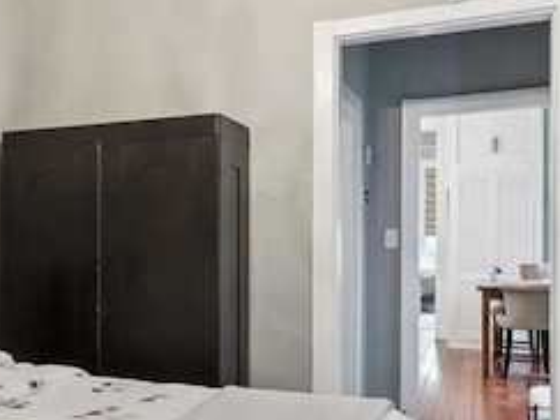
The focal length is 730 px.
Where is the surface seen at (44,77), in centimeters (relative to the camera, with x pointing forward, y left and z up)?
(402, 133, 76)

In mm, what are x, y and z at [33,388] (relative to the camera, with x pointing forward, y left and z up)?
(2508, 884, -649)

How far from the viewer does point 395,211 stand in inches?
205

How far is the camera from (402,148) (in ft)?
17.0

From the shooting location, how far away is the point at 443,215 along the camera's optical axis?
8.88 meters

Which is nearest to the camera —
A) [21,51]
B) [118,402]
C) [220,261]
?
[118,402]

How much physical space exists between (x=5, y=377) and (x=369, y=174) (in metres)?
3.17

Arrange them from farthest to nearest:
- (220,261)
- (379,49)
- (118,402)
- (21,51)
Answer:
(379,49) > (21,51) > (220,261) > (118,402)

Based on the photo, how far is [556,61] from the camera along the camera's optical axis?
3.40 metres

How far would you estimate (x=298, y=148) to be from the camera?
3.66 metres

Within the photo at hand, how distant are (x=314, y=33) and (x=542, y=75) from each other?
5.81 ft

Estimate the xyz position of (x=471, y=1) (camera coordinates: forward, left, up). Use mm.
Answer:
(3480, -789, 900)

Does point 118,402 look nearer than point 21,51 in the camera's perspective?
Yes

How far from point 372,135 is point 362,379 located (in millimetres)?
1609

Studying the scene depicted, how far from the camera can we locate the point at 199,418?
86.7 inches

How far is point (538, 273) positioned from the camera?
7082mm

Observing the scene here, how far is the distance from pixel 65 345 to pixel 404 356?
2.46 metres

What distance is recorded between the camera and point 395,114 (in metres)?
5.15

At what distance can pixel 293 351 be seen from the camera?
143 inches

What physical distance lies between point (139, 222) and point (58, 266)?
0.49 metres

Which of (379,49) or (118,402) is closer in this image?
(118,402)

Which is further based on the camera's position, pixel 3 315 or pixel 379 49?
pixel 379 49

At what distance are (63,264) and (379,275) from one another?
7.96ft
